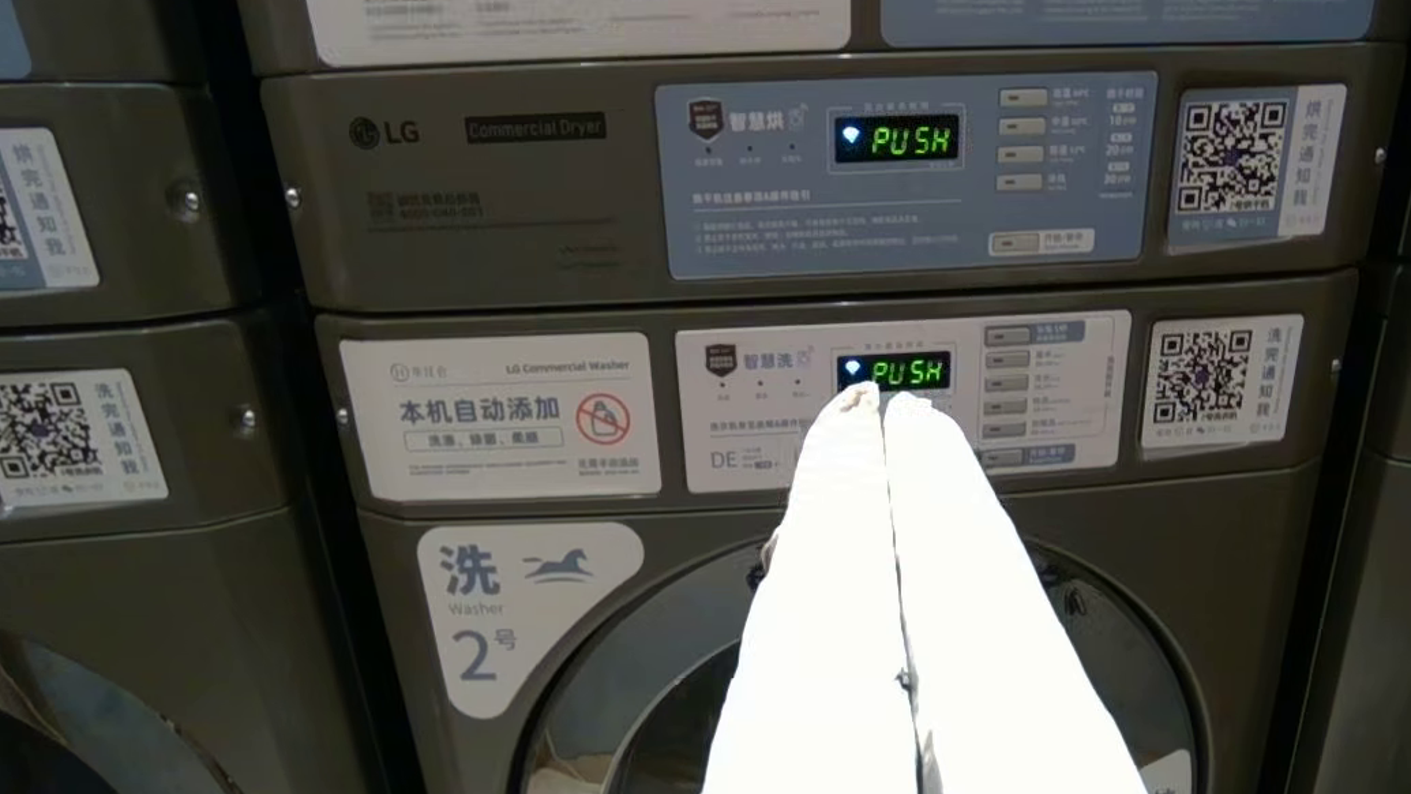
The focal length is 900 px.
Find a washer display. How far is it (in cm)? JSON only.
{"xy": [565, 609], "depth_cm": 60.3}
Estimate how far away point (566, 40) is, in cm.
46.9
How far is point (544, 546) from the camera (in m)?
0.584
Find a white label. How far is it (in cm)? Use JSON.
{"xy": [499, 418], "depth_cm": 55.0}
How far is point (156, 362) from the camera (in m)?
0.543
